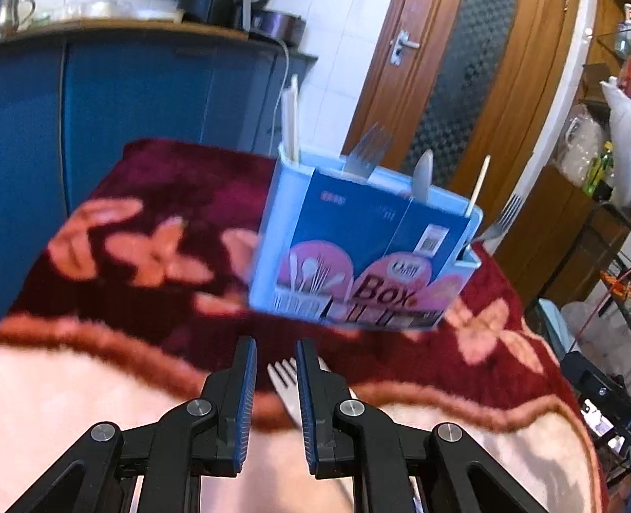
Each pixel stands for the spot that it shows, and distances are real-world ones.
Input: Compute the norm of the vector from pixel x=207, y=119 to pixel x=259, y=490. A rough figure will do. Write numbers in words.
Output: Thirty-seven inches
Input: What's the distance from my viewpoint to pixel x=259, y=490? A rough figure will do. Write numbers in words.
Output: Five inches
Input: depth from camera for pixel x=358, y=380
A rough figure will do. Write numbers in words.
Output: Eight inches
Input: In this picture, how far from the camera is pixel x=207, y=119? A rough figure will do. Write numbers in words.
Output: Thirty-three inches
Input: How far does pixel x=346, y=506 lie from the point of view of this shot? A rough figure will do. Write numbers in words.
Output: Five inches
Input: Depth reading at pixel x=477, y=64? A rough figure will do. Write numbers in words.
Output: Forty-four inches
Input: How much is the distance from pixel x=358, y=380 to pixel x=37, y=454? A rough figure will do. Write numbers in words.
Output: Nine inches
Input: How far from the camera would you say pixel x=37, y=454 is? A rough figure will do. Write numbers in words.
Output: Four inches
